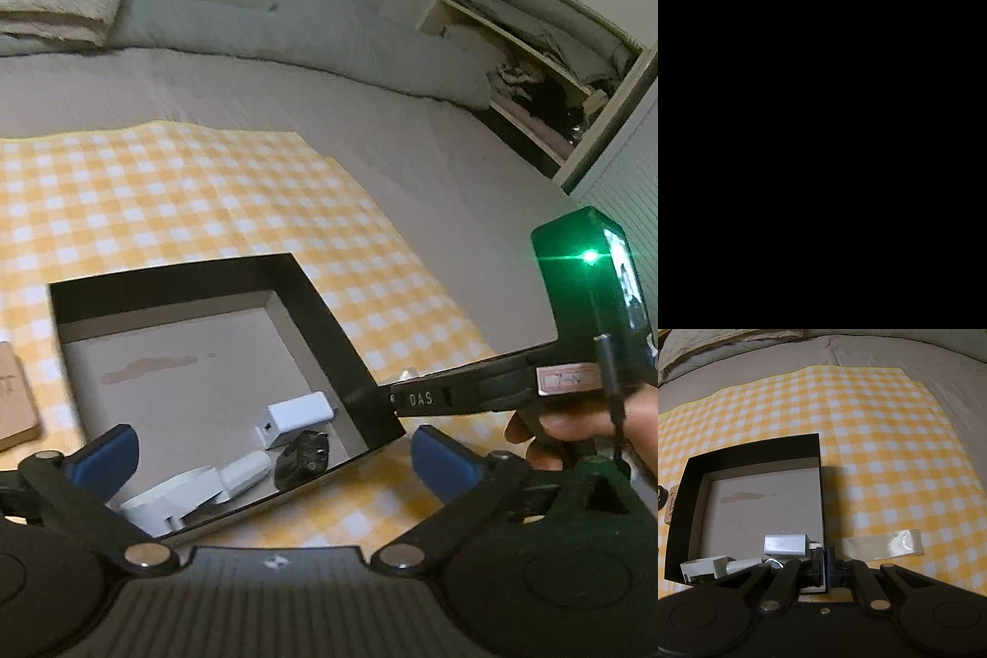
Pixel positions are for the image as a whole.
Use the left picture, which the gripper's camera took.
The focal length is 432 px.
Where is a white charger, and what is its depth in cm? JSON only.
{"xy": [296, 417], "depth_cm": 29.7}
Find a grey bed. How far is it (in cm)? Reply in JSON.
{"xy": [219, 93], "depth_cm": 68.9}
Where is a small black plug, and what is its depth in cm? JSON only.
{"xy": [302, 456], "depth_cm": 26.9}
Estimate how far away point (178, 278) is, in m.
0.31
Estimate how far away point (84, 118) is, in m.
0.51
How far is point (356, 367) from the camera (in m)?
0.31
